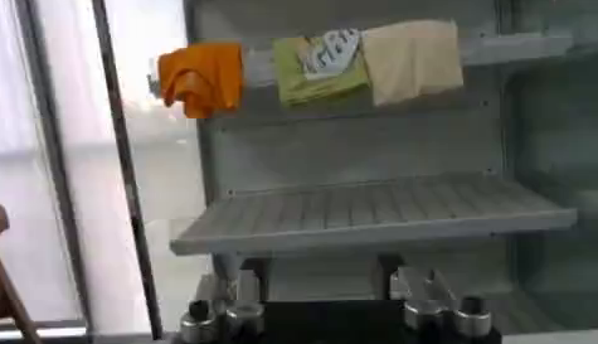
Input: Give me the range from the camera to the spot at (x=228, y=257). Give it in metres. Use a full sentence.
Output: From where the picture was taken, the spot at (x=228, y=257) is about 1.338 metres away.
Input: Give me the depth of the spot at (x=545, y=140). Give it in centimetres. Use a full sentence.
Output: Looking through the camera, the spot at (x=545, y=140) is about 103.0 centimetres away.
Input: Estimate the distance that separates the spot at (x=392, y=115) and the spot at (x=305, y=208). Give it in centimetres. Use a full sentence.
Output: The vector from the spot at (x=392, y=115) to the spot at (x=305, y=208) has a length of 39.3 centimetres.
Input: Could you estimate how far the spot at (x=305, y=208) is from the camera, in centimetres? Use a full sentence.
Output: The spot at (x=305, y=208) is at a depth of 108.9 centimetres.
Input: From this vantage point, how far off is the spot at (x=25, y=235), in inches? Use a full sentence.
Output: From where the picture was taken, the spot at (x=25, y=235) is about 68.5 inches away.
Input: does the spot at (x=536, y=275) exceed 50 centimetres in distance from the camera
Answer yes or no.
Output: Yes
